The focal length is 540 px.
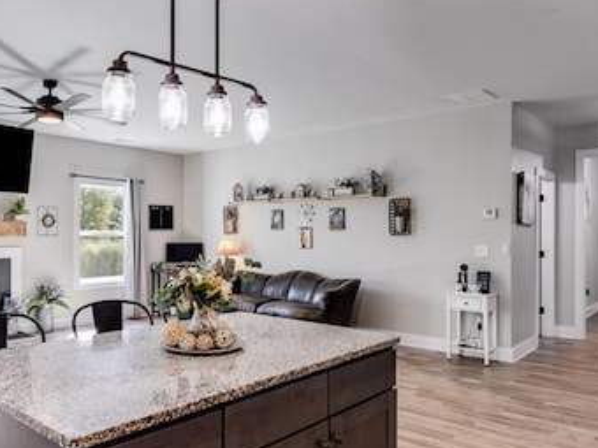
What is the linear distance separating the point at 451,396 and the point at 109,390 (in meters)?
3.78

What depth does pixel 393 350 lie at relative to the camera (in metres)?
2.57

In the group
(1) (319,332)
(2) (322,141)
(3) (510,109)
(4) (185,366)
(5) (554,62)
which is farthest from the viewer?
(2) (322,141)

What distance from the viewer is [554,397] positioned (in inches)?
191

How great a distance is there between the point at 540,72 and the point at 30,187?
5.98 metres

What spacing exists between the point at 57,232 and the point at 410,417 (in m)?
5.39

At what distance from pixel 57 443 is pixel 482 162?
18.8ft

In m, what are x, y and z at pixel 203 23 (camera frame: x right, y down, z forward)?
(-0.63, -1.29, 3.48)

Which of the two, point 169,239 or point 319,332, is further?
point 169,239

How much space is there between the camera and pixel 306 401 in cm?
198

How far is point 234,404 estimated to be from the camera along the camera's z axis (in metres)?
1.68

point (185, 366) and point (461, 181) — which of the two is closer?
point (185, 366)

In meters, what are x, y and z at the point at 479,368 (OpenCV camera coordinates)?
(1.78, 1.48, 5.78)

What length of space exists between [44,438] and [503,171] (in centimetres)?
563

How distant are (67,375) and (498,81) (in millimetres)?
4668

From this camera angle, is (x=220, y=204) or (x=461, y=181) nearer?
(x=461, y=181)

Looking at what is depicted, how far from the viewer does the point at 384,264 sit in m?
6.94

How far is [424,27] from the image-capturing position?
3.80 m

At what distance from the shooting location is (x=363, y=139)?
23.3 feet

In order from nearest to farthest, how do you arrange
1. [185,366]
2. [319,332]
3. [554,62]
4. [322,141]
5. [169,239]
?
1. [185,366]
2. [319,332]
3. [554,62]
4. [322,141]
5. [169,239]

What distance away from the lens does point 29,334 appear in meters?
6.67

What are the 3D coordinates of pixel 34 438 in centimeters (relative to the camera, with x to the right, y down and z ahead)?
(-73, 60, 138)

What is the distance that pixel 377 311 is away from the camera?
6.96m
